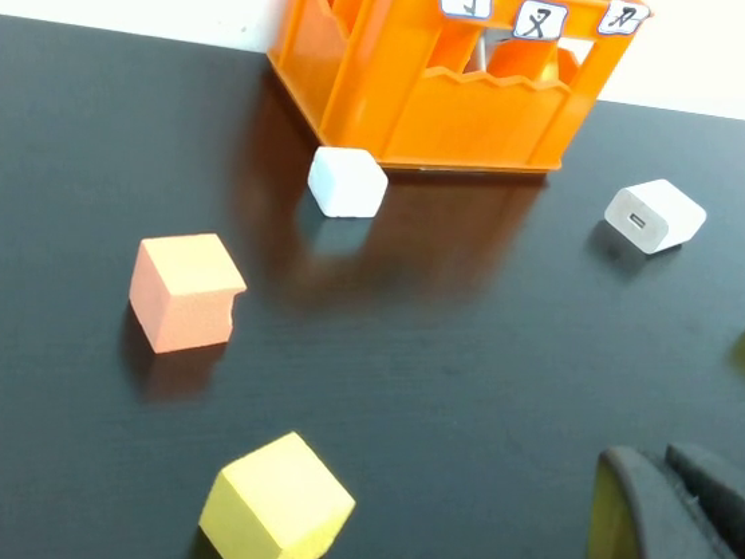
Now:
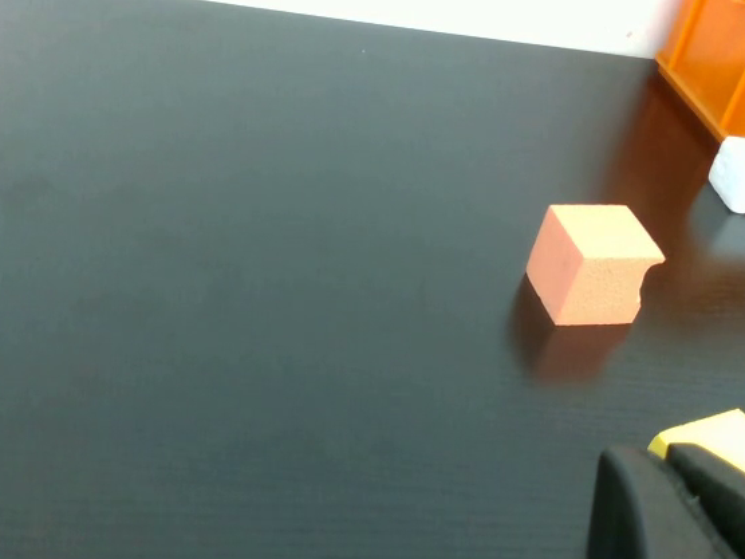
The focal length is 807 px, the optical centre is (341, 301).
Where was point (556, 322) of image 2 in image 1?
[156, 350]
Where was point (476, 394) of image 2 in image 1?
[70, 441]
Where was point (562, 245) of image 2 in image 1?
[153, 281]
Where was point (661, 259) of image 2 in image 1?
[243, 288]
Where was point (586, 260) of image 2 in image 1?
[173, 297]
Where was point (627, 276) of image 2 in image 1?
[215, 305]
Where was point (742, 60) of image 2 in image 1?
[333, 72]
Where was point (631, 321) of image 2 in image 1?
[227, 339]
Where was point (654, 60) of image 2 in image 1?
[267, 57]
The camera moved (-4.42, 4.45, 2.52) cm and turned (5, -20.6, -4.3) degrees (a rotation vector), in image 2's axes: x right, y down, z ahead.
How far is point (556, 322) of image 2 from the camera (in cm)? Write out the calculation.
Match in image 1: (156, 350)
Lens distortion: small
Without the rotation = (156, 350) rotated by (-5, 20.6, 4.3) degrees = (444, 417)
Shift in x = 444 - 556 = -112 px
Pixels from centre = 444 - 341 = 103 px
Depth = (focal length * move right - pixels from centre * move ahead) / shift = (807 * (-4.42) - 103 * 2.52) / (-112) = (-3566.94 - 259.56) / (-112) = -3826.5 / (-112) = 34.2 cm
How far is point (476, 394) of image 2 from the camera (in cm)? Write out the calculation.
Match in image 1: (70, 441)
Lens distortion: small
Without the rotation = (70, 441) rotated by (-5, 20.6, 4.3) degrees = (356, 496)
Shift in x = 356 - 476 = -120 px
Pixels from centre = 356 - 341 = 15 px
Depth = (focal length * move right - pixels from centre * move ahead) / shift = (807 * (-4.42) - 15 * 2.52) / (-120) = (-3566.94 - 37.8) / (-120) = -3604.74 / (-120) = 30.0 cm
